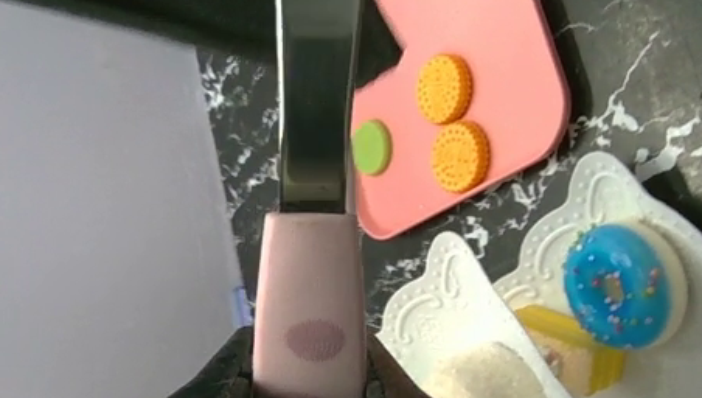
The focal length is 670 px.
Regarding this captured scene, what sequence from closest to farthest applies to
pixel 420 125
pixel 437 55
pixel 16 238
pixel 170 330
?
pixel 437 55, pixel 420 125, pixel 16 238, pixel 170 330

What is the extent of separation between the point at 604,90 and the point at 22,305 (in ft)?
1.953

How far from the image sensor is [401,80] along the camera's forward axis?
1.726ft

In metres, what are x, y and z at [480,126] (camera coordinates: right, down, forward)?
(0.086, -0.047, 0.461)

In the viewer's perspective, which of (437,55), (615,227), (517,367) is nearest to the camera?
(517,367)

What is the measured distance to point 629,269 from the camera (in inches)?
13.23

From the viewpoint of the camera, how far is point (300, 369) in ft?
0.342

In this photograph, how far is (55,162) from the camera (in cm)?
74.5

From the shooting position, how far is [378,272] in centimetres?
56.6

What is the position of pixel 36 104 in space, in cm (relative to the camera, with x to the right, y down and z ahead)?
(-35.7, -10.6, 75.5)

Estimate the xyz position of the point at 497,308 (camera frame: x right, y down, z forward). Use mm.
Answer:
(59, 45, 273)

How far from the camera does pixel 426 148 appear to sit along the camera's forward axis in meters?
0.506

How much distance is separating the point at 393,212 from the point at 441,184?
0.072m

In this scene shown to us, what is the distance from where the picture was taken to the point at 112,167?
77.4 centimetres

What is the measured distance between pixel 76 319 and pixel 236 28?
0.670m

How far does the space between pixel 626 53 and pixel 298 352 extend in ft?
1.086

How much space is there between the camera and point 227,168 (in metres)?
0.799

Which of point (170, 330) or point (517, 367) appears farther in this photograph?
point (170, 330)

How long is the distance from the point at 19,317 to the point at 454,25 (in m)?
0.524

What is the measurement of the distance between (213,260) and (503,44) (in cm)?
47.3

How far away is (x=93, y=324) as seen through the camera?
2.335 feet

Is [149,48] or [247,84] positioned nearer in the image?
[247,84]

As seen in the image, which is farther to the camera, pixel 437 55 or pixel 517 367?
pixel 437 55
